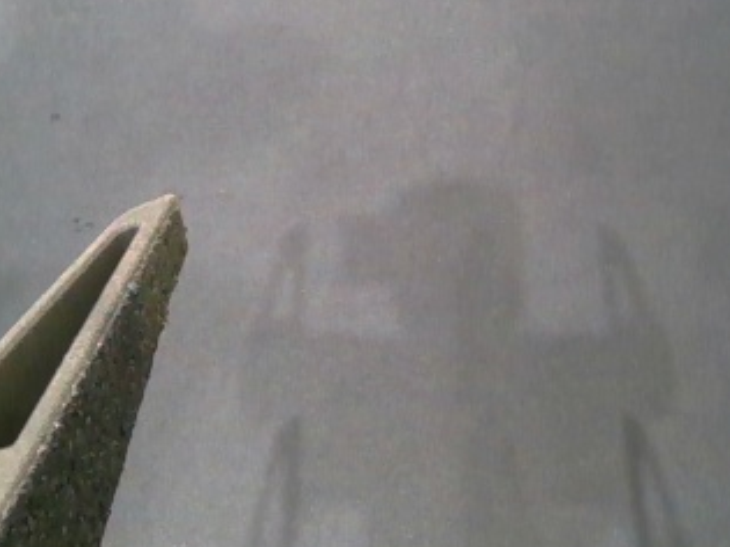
Pixel (x=647, y=376): more than 4 inches from the lens or not? (Y/N) Answer: Y
So how far away from us is pixel (x=216, y=235) in this picture in inches? Answer: 10
Compute the norm of the vector from pixel (x=212, y=288) to pixel (x=647, y=376). (in inches) Answer: 6
